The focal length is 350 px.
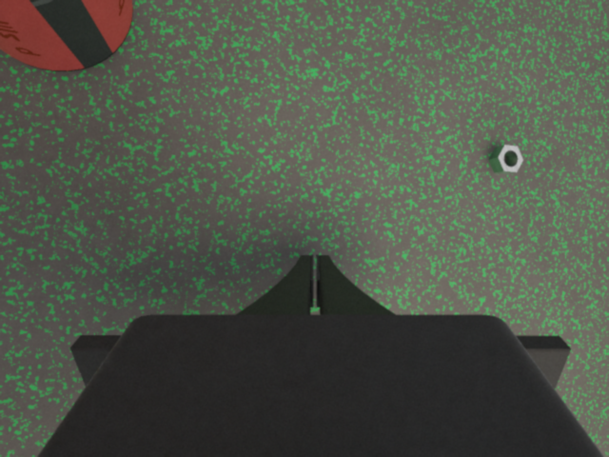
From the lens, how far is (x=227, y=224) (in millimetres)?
148

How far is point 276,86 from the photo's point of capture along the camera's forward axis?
15.3cm

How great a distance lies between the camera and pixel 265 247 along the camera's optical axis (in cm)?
15.2

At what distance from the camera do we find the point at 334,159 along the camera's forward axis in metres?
0.159

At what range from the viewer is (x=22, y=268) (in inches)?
5.14

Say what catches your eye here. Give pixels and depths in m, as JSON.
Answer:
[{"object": "nut", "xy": [510, 157], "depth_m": 0.179}]

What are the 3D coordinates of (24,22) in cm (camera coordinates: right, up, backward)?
(-7.9, 5.8, -10.0)

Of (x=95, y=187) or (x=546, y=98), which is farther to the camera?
(x=546, y=98)

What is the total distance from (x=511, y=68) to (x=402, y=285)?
12.6 centimetres

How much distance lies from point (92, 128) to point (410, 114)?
0.450 ft

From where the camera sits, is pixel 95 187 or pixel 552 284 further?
pixel 552 284

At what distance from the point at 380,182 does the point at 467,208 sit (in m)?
0.049

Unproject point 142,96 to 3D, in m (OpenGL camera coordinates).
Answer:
(-0.065, 0.052, -0.141)

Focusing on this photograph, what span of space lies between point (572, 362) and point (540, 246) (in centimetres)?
6.6

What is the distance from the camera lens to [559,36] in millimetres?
190

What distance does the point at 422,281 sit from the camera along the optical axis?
169 mm

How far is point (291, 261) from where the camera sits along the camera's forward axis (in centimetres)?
15.4
